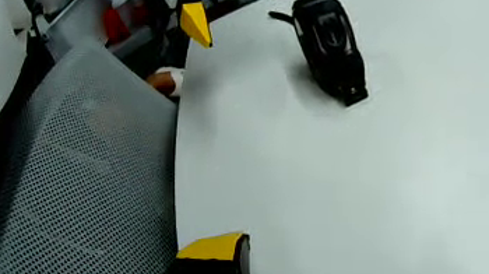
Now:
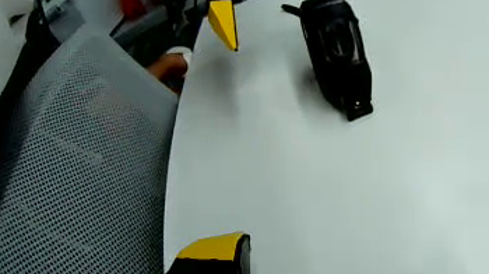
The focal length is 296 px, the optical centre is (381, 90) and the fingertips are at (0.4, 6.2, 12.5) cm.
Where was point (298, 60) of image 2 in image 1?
[291, 59]
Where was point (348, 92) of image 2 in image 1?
[344, 80]
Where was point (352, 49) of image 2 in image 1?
[345, 40]
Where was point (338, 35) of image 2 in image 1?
[331, 28]
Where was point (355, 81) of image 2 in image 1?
[350, 69]
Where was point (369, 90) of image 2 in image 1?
[363, 78]
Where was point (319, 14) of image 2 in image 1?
[311, 11]
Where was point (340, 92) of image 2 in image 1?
[336, 81]
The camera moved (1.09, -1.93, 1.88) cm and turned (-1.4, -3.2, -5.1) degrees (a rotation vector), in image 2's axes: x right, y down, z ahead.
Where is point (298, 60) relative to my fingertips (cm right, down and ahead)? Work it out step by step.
Match in image 1: (291, 59)
Lens distortion: small
Corrected for the turn = (291, 59) rotated by (1.4, 3.2, 5.1) degrees = (312, 45)
Disparity in y = 45 - 60 = -15 px
Pixels from centre = 45 - 90 = -45 px
Depth = (focal length * move down - pixels from centre * move ahead) / disparity = (296 * (-1.93) - (-45) * 1.88) / (-15) = (-571.28 - (-84.6)) / (-15) = -486.68 / (-15) = 32.4 cm
Right of the camera ≈ -9.4 cm
Down from the camera ≈ -3.4 cm
From the fingertips = (right, down, depth) - fingertips = (-9.4, -3.4, 32.4) - (0.4, 6.2, 12.5) = (-9.8, -9.6, 19.9) cm
Would the fingertips close on that exact spot? no
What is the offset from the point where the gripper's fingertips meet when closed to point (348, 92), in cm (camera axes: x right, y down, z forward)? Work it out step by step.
Match in image 1: (344, 80)
Lens distortion: small
Corrected for the turn = (344, 80) rotated by (1.4, 3.2, 5.1) degrees = (362, 70)
Disparity in y = 70 - 92 = -22 px
Pixels from centre = 70 - 90 = -20 px
Depth = (focal length * move down - pixels from centre * move ahead) / disparity = (296 * (-1.93) - (-20) * 1.88) / (-22) = (-571.28 - (-37.6)) / (-22) = -533.68 / (-22) = 24.3 cm
Right of the camera = (x - centre x) * depth / focal length = (348 - 381) * 24.3 / 296 = -2.7 cm
Down from the camera = (y - centre y) * depth / focal length = (92 - 90) * 24.3 / 296 = 0.2 cm
From the fingertips = (right, down, depth) - fingertips = (-2.7, 0.2, 24.3) - (0.4, 6.2, 12.5) = (-3.1, -6.0, 11.8) cm
Would the fingertips close on that exact spot? no
